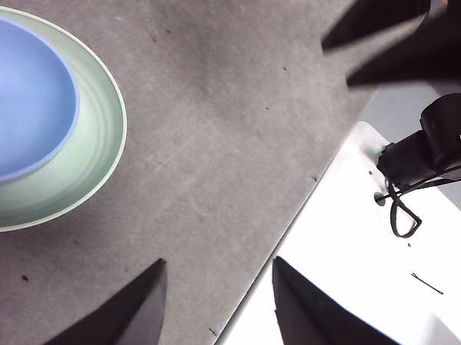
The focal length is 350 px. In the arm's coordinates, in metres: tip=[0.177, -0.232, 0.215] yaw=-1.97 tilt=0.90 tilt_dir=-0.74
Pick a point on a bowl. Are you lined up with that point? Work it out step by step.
Bowl: pixel (15, 100)
Going straight down, the gripper lands at: (131, 322)
Offset right in the image ≈ -0.118 m
Offset up in the image ≈ 0.167 m
Image right, in the arm's axes = (cos(yaw), sin(yaw)) = (cos(-1.97), sin(-1.97)) = (-0.389, -0.921)
Image up, in the arm's axes = (-sin(yaw), cos(yaw)) = (0.921, -0.389)
Move = offset right × image right + offset up × image up = -0.118 × (-0.389, -0.921) + 0.167 × (0.921, -0.389) = (0.200, 0.044) m
New position = tip + move = (0.177, -0.232) + (0.200, 0.044) = (0.377, -0.188) m
Distance to move = √(0.200² + 0.044²) = 0.205 m
Lined up (within 0.02 m)? 0.205 ≥ 0.02, so no
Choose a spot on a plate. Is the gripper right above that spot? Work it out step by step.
Plate: pixel (96, 153)
Going straight down, the gripper lands at: (131, 322)
Offset right in the image ≈ -0.050 m
Offset up in the image ≈ 0.135 m
Image right, in the arm's axes = (cos(yaw), sin(yaw)) = (cos(-1.97), sin(-1.97)) = (-0.389, -0.921)
Image up, in the arm's axes = (-sin(yaw), cos(yaw)) = (0.921, -0.389)
Move = offset right × image right + offset up × image up = -0.050 × (-0.389, -0.921) + 0.135 × (0.921, -0.389) = (0.144, -0.006) m
New position = tip + move = (0.177, -0.232) + (0.144, -0.006) = (0.321, -0.238) m
Distance to move = √(0.144² + (-0.006)²) = 0.144 m
Lined up (within 0.02 m)? 0.144 ≥ 0.02, so no
